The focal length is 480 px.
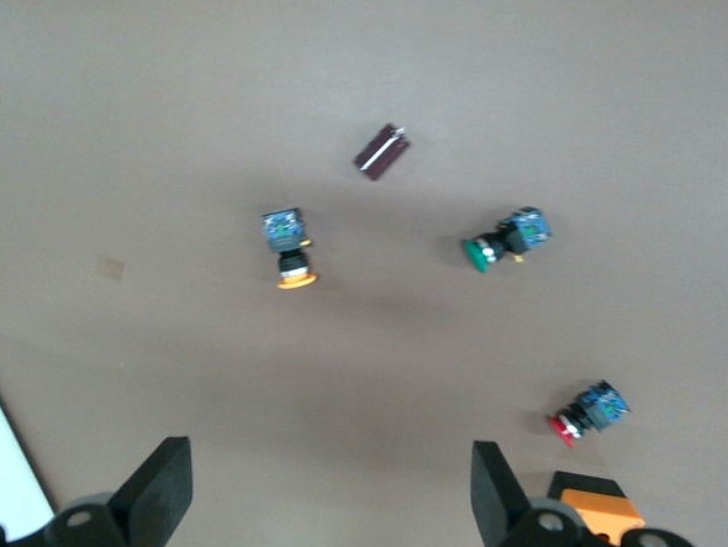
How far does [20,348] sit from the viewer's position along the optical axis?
553 mm

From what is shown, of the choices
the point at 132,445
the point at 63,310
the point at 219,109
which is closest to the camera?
the point at 219,109

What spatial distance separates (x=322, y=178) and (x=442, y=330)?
207 millimetres

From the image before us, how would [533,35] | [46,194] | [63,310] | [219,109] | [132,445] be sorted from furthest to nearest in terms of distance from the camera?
[132,445] → [63,310] → [46,194] → [219,109] → [533,35]

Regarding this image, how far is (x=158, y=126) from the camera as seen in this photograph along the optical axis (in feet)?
1.576

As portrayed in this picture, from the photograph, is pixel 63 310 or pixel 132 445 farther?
pixel 132 445

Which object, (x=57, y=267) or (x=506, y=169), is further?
(x=57, y=267)

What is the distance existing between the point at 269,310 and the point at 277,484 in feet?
0.747

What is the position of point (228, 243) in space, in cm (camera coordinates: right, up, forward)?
(-14.4, 3.2, 50.9)

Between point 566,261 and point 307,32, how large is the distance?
0.344m

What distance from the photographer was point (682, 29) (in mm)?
435

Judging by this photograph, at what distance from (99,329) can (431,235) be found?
38.8cm

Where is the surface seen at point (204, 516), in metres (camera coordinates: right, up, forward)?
(-0.204, -0.310, 0.604)

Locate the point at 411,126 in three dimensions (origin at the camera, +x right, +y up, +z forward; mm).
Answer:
(47, 144, 469)

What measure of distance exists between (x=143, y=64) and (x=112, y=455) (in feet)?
1.490

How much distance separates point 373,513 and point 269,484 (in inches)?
5.26

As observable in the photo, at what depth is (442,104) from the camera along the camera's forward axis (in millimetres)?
462

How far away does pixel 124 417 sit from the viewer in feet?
1.871

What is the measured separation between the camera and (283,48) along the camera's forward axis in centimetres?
45.6

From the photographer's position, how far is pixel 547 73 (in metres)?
0.450

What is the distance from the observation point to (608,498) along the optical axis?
0.528m

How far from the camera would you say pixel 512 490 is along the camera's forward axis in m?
0.117

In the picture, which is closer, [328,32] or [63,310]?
[328,32]
